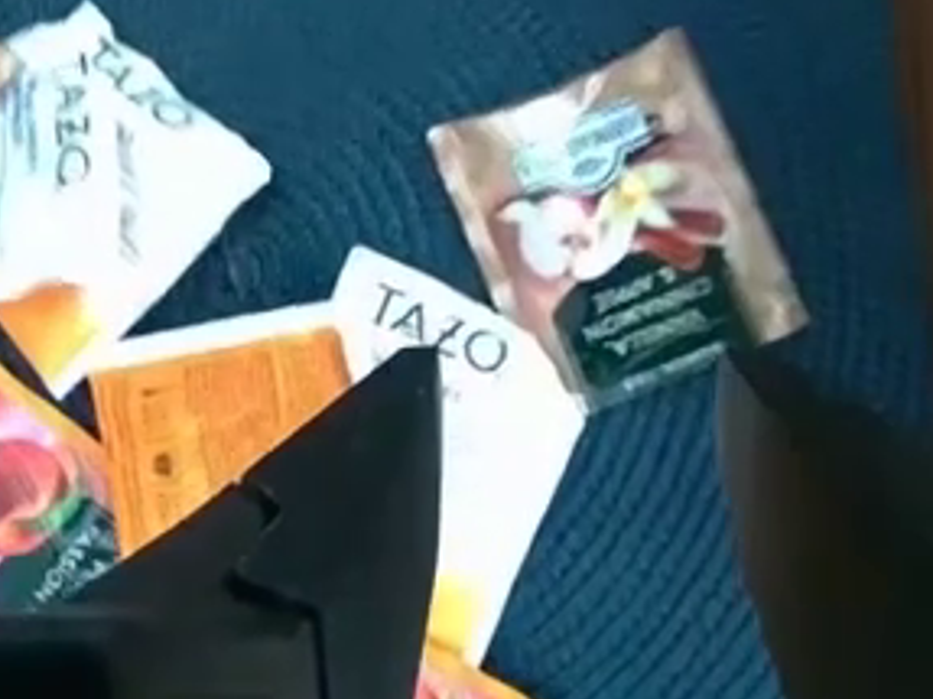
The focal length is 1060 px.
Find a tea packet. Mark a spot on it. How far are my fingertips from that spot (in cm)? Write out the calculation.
Where the fingertips would meet: pixel (599, 385), depth ≈ 10.9 cm
Tea packet: pixel (619, 235), depth ≈ 25.3 cm
Ahead = object depth − fingertip depth = 25.3 − 10.9 = 14.4 cm
Right of the fingertips ≈ 1.9 cm
Down from the fingertips ≈ -1.1 cm
Total distance = √(ahead² + right² + down²) = √(14.4² + 1.9² + (-1.1)²) = 14.6 cm
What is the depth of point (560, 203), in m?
0.255
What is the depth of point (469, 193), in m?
0.259
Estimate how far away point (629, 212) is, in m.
0.254
